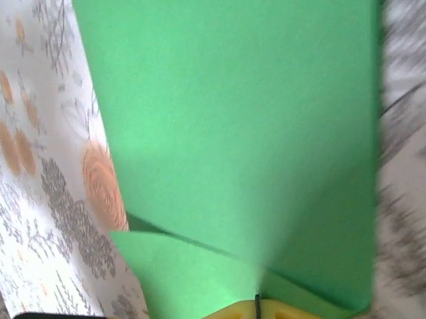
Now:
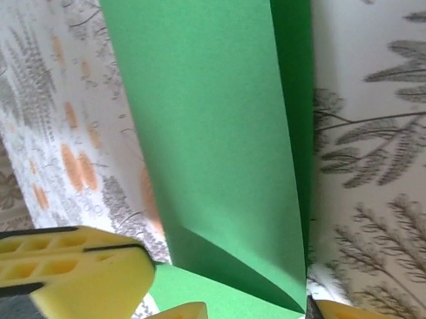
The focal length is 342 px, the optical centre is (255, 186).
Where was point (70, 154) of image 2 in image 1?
[6, 134]
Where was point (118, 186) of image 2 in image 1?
[57, 171]
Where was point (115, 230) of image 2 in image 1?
[55, 221]
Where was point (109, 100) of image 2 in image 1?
[47, 69]
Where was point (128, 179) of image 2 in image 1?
[68, 162]
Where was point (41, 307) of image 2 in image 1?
out of view
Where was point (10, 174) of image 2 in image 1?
out of view
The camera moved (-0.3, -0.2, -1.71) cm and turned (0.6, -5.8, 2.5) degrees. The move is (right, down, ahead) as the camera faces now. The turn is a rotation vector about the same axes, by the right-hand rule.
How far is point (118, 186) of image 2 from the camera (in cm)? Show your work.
In image 1: (57, 171)
Lens distortion: small
Corrected for the turn = (57, 171) rotated by (-0.6, 5.8, -2.5) degrees = (100, 183)
Shift in x = 100 − 118 = -18 px
Pixels from centre = 100 − 255 = -155 px
Depth = (focal length × move right − pixels from centre × move ahead) / shift = (342 × (-0.3) − (-155) × (-1.71)) / (-18) = (-102.6 − 265.05) / (-18) = -367.65 / (-18) = 20.4 cm
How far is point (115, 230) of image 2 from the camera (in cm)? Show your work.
In image 1: (55, 221)
Lens distortion: small
Corrected for the turn = (55, 221) rotated by (-0.6, 5.8, -2.5) degrees = (100, 230)
Shift in x = 100 − 115 = -15 px
Pixels from centre = 100 − 255 = -155 px
Depth = (focal length × move right − pixels from centre × move ahead) / shift = (342 × (-0.3) − (-155) × (-1.71)) / (-15) = (-102.6 − 265.05) / (-15) = -367.65 / (-15) = 24.5 cm
